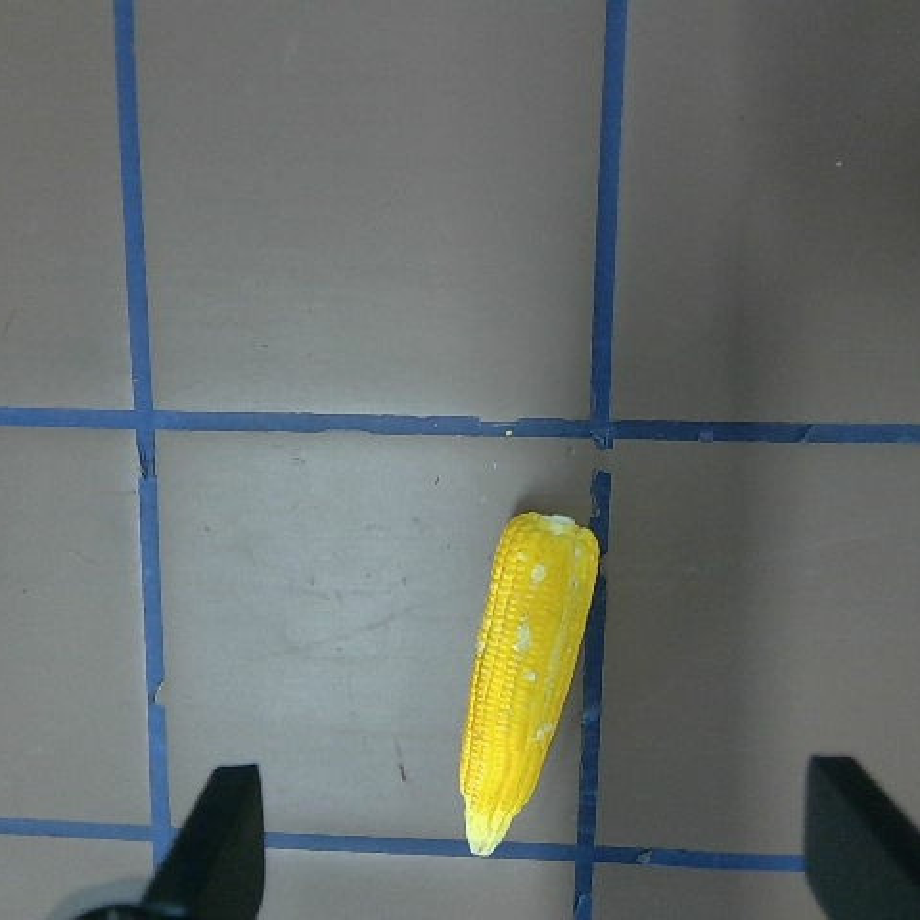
### How far should I advance the hand so its fingertips are level with the corn @ <543, 574>?
[a] 6.7 inches [b] 10.5 inches
b

### Gripper pointing at the corn @ <543, 574> with under 1 inch of offset from its axis?
[a] No [b] Yes
a

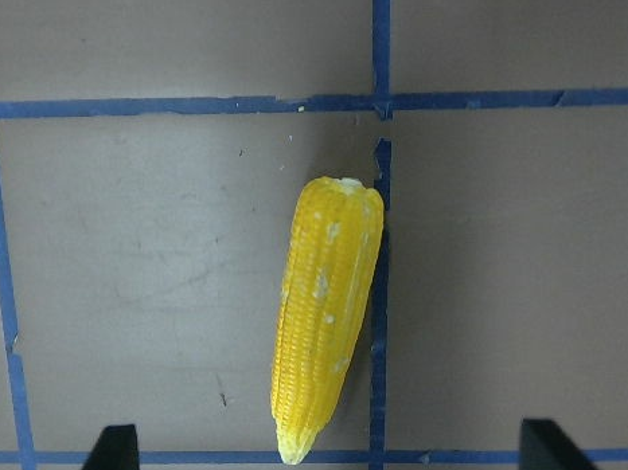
### How far should I advance the hand so its fingertips are level with the corn @ <335, 237>?
[a] 13.2 inches [b] 7.1 inches
b

### Gripper pointing at the corn @ <335, 237> with under 0.5 inches of offset from its axis?
[a] No [b] Yes
a

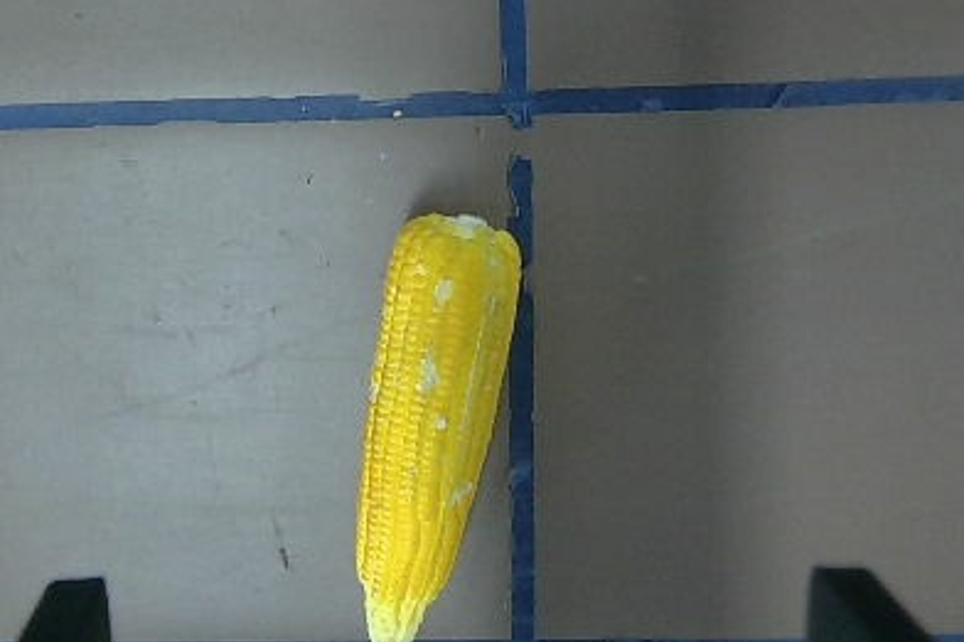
### How far should I advance the hand so its fingertips are level with the corn @ <448, 308>?
[a] 10.5 inches [b] 3.7 inches [c] 7.4 inches [d] 5.2 inches
a

### Gripper pointing at the corn @ <448, 308> with under 0.47 inches of offset from its axis?
[a] No [b] Yes
a

